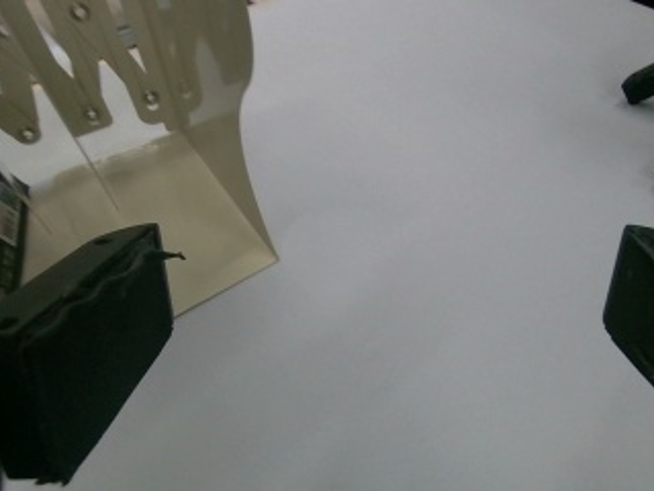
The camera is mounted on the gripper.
camera-to-pixel <160, 201> distance: 0.282 meters.
straight-line distance pixel <491, 281> to pixel <285, 158>: 0.157 meters.
distance camera to pixel <489, 373>: 0.211 meters.
farther from camera (pixel <285, 158> vs pixel <221, 277>): Pixel <285, 158>.
depth reading for pixel <501, 162>: 0.301 meters.
